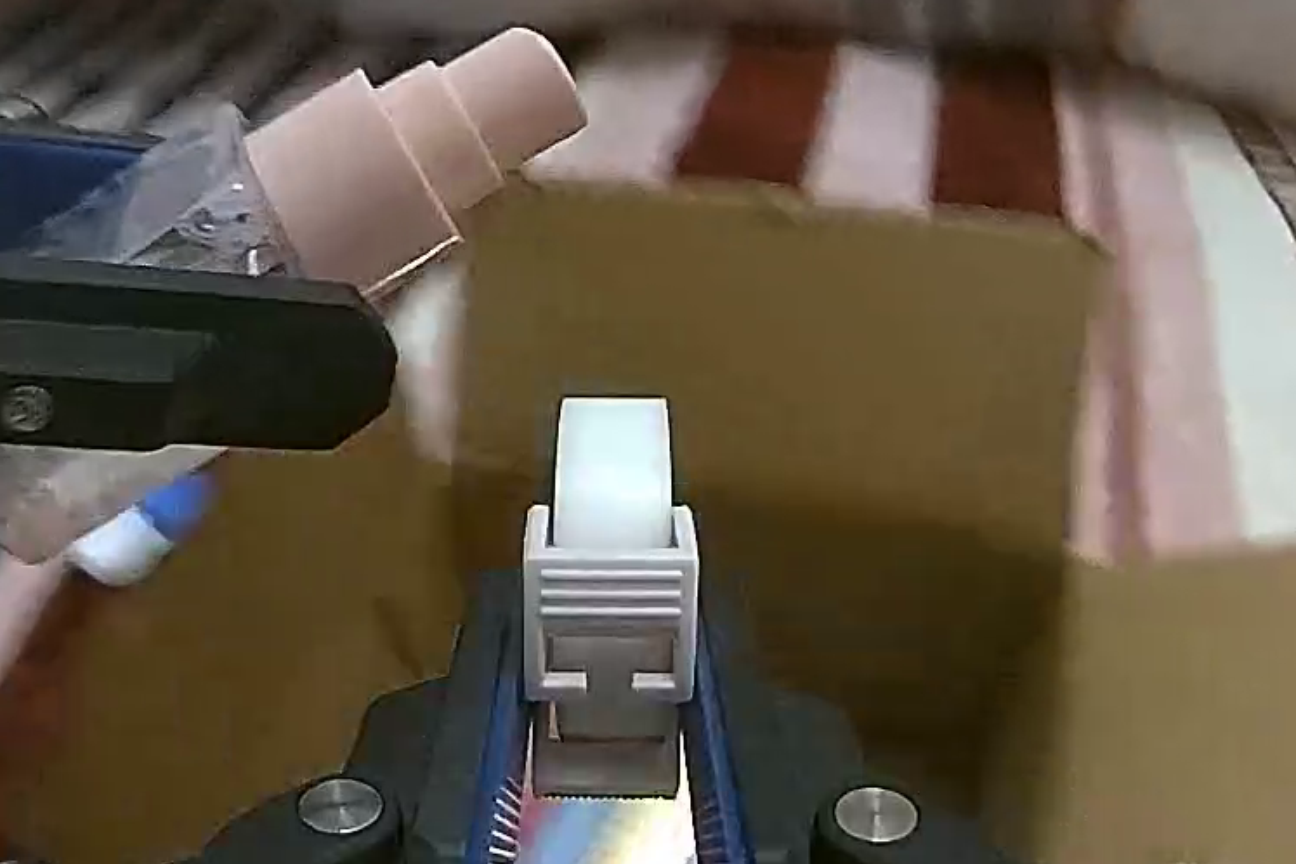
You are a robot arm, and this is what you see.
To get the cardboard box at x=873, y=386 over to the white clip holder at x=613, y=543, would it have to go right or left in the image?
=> left
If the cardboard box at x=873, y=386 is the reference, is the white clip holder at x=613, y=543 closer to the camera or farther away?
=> closer
